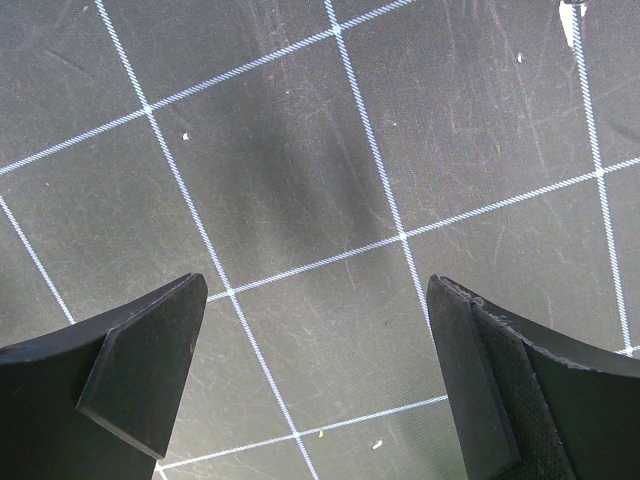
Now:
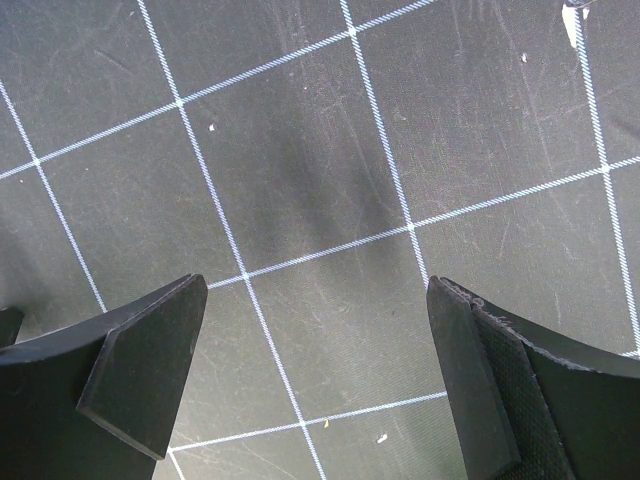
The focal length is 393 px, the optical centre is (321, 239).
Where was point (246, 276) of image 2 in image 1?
[231, 292]
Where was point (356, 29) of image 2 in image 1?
[341, 27]
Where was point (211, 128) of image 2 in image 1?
[185, 137]
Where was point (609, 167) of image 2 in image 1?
[603, 171]
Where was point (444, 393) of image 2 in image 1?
[439, 398]
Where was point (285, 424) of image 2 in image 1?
[279, 436]
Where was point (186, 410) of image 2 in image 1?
[174, 428]
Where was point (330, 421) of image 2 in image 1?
[324, 431]
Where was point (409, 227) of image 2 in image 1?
[401, 237]
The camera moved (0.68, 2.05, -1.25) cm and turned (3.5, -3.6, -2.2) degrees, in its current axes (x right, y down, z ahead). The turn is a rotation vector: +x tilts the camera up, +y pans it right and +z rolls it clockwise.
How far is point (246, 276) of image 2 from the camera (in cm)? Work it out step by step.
Match in image 1: (231, 292)
Lens distortion: small
Corrected for the turn = (231, 292) rotated by (-3.5, 3.6, 2.2) degrees = (253, 313)
Shift in y = 313 - 276 = 37 px
Pixels from centre = 313 - 239 = 74 px
Depth = (focal length · move down - pixels from centre · move ahead) / shift = (393 · 2.05 - 74 · (-1.25)) / 37 = (805.65 - (-92.5)) / 37 = 898.15 / 37 = 24.3 cm
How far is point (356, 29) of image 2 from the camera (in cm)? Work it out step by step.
Match in image 1: (341, 27)
Lens distortion: small
Corrected for the turn = (341, 27) rotated by (-3.5, 3.6, 2.2) degrees = (372, 57)
Shift in y = 57 - 29 = 28 px
Pixels from centre = 57 - 239 = -182 px
Depth = (focal length · move down - pixels from centre · move ahead) / shift = (393 · 2.05 - (-182) · (-1.25)) / 28 = (805.65 - 227.5) / 28 = 578.15 / 28 = 20.6 cm
